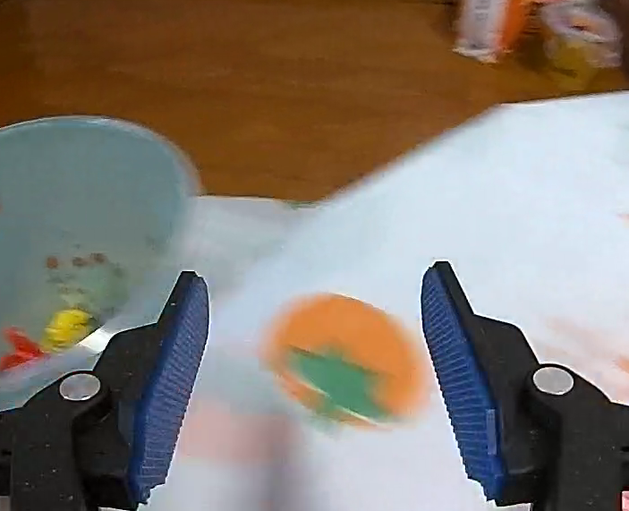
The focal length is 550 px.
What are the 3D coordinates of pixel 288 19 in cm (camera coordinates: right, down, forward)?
(-8.6, -77.4, 169.9)

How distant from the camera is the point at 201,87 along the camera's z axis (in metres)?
1.436

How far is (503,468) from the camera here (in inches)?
2.78

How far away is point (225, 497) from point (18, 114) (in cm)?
145.8

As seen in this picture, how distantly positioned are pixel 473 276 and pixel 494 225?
36 mm

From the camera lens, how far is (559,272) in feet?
0.804

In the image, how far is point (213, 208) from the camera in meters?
0.587

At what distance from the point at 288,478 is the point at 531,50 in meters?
1.704

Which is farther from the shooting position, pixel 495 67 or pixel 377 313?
pixel 495 67

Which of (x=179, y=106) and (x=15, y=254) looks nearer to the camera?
(x=15, y=254)

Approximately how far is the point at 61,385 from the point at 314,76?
1.493 m

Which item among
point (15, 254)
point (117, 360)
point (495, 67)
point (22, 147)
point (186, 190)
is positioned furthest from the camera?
point (495, 67)

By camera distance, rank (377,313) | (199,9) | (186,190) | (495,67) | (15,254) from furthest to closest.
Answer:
(199,9)
(495,67)
(15,254)
(186,190)
(377,313)

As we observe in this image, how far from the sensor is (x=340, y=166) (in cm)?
124.7

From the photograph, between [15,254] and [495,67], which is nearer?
[15,254]

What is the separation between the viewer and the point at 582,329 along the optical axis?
22.5cm

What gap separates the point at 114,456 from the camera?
0.232 feet

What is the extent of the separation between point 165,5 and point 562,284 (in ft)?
6.161

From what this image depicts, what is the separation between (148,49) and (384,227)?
60.50 inches

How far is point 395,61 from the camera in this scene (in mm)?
1541

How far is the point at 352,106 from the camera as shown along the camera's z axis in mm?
1398

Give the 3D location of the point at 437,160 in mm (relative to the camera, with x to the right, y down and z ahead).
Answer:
(68, -51, 295)

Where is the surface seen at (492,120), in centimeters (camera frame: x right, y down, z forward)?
(11.2, -8.1, 32.4)
